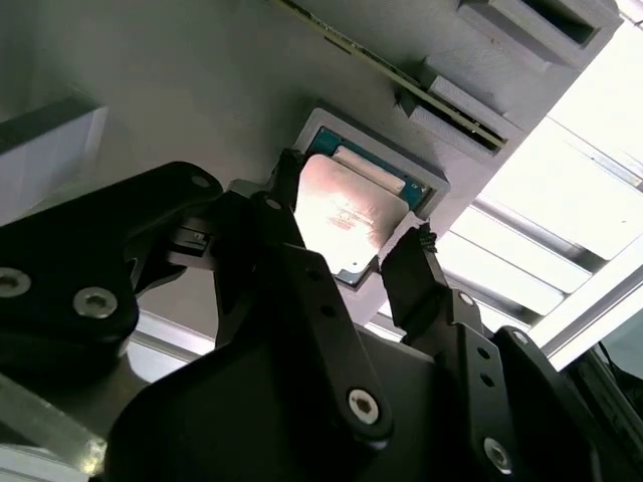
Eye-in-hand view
proximity winner the spot at column 336, row 359 vs the spot at column 526, row 43 - the spot at column 336, row 359
camera distance difference the spot at column 559, row 264 vs the spot at column 314, row 179 - 41 millimeters
sensor-to-spot at column 559, row 237 distance - 179 millimeters
the spot at column 490, row 158 depth - 127 millimeters
estimated 3D distance, the spot at column 314, row 179 to the spot at column 526, row 43 - 80 millimeters
range to the spot at column 258, row 60 - 138 millimeters
measured distance the spot at column 490, row 158 to the spot at column 559, row 237 - 78 millimeters
Euclidean distance the spot at column 336, row 359 to the spot at column 258, row 60 - 111 millimeters
